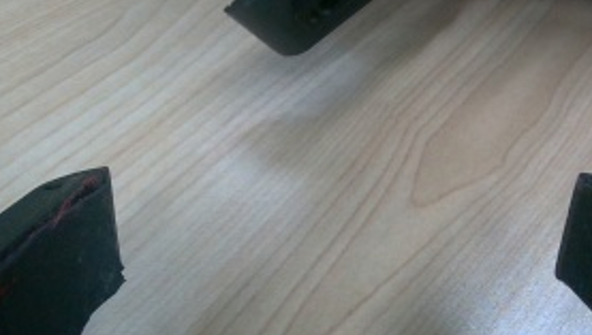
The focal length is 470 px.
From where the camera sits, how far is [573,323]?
0.398 ft

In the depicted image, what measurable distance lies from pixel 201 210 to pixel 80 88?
6.6 centimetres

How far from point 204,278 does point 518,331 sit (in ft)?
0.276

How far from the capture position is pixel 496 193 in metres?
0.141

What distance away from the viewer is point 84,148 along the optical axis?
14.7 cm

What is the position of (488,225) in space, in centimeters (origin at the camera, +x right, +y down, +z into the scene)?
(5.6, 1.7, 13.5)

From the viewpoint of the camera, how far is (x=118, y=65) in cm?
16.6

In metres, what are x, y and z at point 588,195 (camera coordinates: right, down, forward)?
(0.052, 0.005, 0.082)

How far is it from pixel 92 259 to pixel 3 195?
0.078 meters

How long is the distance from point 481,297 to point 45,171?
0.133m

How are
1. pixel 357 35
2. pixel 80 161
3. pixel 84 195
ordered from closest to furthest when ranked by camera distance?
pixel 84 195
pixel 80 161
pixel 357 35

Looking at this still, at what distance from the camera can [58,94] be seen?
6.23 inches

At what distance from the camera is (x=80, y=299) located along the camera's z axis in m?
0.077

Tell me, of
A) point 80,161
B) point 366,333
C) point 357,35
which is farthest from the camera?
point 357,35

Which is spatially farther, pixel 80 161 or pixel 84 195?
pixel 80 161

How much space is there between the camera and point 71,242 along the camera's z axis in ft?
0.241

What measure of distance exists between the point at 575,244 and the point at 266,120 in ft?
0.317

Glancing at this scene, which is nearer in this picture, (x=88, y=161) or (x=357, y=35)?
(x=88, y=161)

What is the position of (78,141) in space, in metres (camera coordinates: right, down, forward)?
(-0.070, -0.008, 0.148)

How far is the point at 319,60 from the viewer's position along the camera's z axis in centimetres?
16.8

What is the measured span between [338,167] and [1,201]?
10.2 centimetres

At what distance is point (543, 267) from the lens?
0.129m

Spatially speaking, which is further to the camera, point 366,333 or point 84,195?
point 366,333
